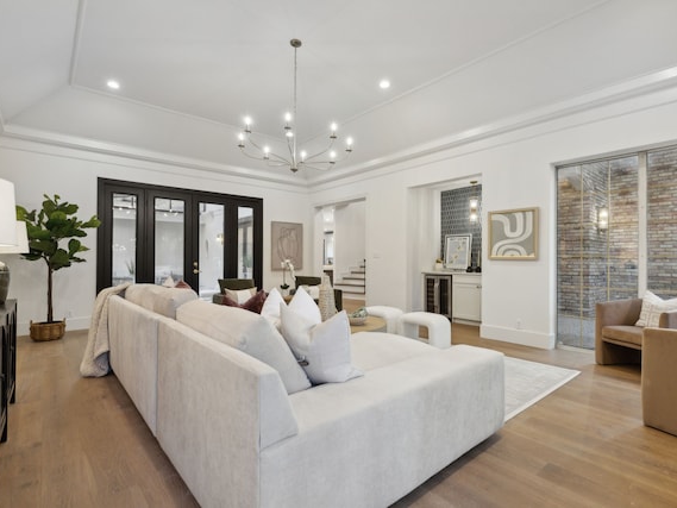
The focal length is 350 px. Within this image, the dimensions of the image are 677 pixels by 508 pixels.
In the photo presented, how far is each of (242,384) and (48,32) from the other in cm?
423

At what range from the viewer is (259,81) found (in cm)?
477

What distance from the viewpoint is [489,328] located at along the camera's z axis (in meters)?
4.83

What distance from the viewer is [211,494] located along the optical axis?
138 centimetres

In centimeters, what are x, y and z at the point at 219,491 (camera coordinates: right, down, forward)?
(-43, 88, 132)

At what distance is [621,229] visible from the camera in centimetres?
389

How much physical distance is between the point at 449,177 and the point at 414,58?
6.24 feet

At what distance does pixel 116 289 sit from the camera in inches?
135

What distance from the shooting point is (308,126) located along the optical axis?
6.19 meters

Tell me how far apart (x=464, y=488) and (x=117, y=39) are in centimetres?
506

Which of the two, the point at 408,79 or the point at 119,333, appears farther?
the point at 408,79

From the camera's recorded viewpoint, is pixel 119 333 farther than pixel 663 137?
No

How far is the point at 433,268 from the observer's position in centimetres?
661

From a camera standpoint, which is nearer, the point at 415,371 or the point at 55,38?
the point at 415,371

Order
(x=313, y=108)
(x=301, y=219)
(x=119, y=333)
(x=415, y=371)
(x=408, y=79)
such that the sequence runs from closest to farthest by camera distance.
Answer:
(x=415, y=371), (x=119, y=333), (x=408, y=79), (x=313, y=108), (x=301, y=219)

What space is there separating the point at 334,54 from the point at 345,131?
2.12 m

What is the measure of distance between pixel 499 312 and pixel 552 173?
6.34 feet

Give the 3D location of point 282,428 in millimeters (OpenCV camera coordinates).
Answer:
(-178, 566, 1148)

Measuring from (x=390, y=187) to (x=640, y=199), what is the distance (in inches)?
142

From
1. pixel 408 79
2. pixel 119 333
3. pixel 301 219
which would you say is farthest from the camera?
pixel 301 219

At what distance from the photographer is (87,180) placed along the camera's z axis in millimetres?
5722

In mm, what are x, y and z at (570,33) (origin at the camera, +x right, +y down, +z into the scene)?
(2299, -2176, 3370)

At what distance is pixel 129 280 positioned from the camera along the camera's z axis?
6.09 m
